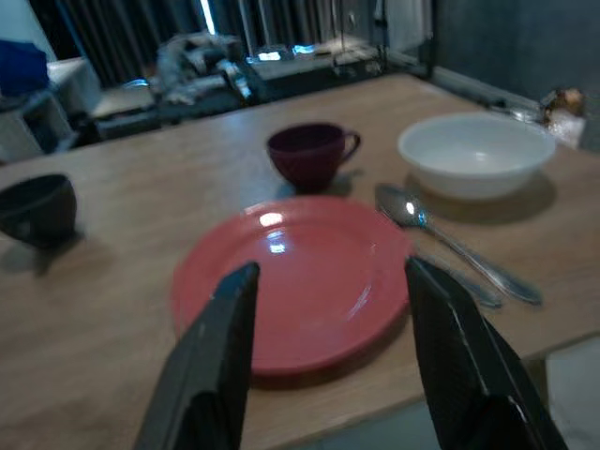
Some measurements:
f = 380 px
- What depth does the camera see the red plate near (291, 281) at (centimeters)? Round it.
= 33
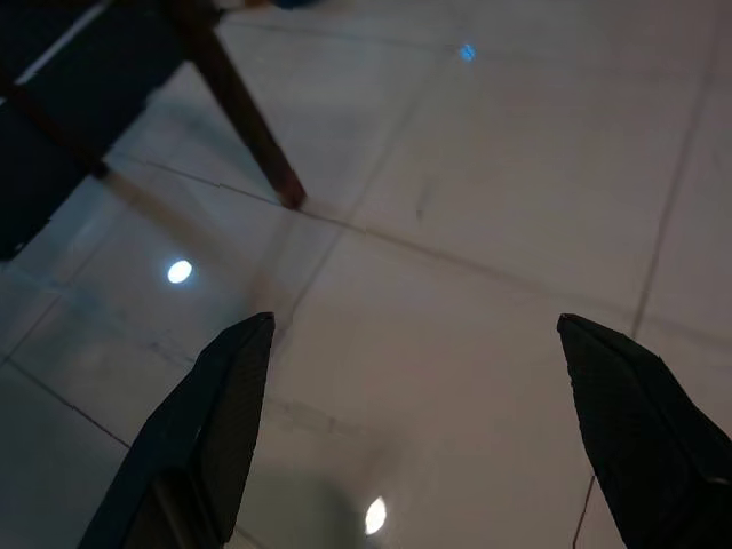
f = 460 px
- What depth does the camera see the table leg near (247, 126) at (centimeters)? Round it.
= 84
